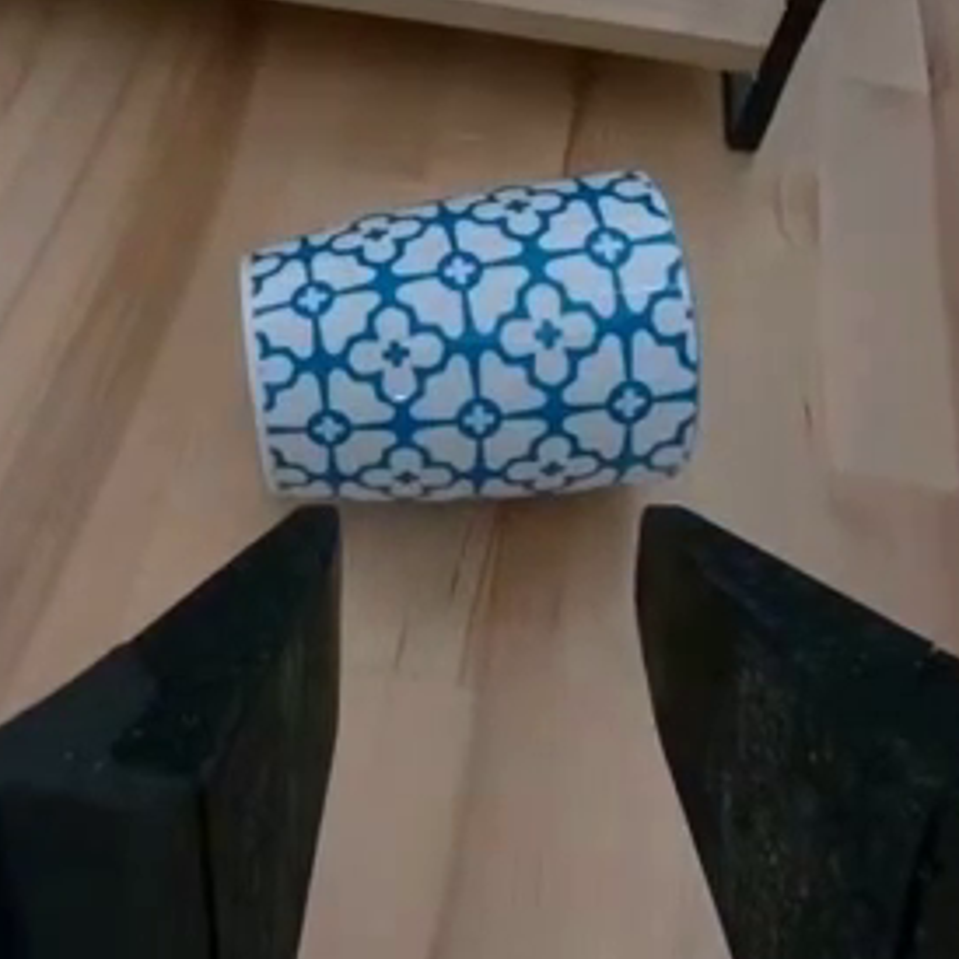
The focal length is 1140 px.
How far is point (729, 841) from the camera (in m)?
0.085
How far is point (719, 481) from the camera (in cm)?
33.4
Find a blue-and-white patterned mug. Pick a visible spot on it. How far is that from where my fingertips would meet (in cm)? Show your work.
Where the fingertips would meet: at (509, 570), depth ≈ 11.0 cm
Blue-and-white patterned mug: at (470, 330), depth ≈ 26.5 cm
Ahead = object depth − fingertip depth = 26.5 − 11.0 = 15.5 cm
Right of the fingertips ≈ 0.5 cm
Down from the fingertips ≈ -2.9 cm
Distance = √(ahead² + right² + down²) = √(15.5² + 0.5² + (-2.9)²) = 15.8 cm
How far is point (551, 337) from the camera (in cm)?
26.5
